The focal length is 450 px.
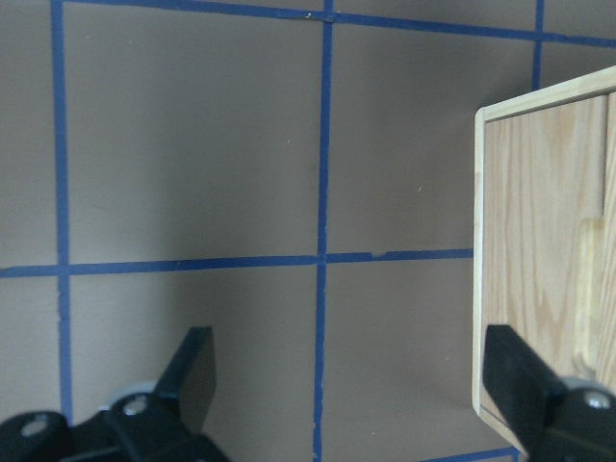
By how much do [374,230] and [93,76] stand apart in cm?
29.9

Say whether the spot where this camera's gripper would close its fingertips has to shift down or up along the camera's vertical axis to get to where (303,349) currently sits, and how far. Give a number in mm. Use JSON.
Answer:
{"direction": "down", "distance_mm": 84}

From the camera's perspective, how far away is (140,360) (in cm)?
42.5

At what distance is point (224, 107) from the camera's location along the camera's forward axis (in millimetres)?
423

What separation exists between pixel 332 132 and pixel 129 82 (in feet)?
0.630

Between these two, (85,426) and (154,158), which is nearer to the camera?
(85,426)

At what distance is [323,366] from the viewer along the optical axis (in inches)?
18.38

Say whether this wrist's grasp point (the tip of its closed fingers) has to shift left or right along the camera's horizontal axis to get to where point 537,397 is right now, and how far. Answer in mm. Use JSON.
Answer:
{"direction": "right", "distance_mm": 43}

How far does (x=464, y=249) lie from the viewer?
493 mm

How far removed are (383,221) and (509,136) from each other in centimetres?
14.5

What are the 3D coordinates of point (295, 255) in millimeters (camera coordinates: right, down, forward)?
(-21, 26, 450)

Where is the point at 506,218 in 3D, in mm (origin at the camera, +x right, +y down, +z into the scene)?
(186, -11, 439)

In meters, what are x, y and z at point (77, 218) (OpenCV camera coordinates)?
(-0.213, -0.010, 0.402)

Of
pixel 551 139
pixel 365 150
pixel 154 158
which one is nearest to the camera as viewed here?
pixel 551 139

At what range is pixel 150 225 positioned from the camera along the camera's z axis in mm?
417

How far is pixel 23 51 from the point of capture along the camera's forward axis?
15.01 inches

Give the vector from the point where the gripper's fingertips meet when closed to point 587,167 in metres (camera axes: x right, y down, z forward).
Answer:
(0.195, -0.085, 0.182)

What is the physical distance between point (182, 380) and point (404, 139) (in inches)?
15.65

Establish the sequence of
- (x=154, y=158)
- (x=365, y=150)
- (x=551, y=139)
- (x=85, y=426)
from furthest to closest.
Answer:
(x=365, y=150), (x=154, y=158), (x=551, y=139), (x=85, y=426)

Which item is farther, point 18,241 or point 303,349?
point 303,349

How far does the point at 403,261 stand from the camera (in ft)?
1.566

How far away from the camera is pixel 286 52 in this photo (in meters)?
0.431

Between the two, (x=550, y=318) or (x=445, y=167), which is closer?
(x=550, y=318)

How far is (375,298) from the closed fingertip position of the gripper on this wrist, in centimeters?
32.0

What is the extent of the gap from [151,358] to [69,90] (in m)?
0.253

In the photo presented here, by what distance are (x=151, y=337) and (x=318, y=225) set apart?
19.2 cm

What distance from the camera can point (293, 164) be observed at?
1.450ft
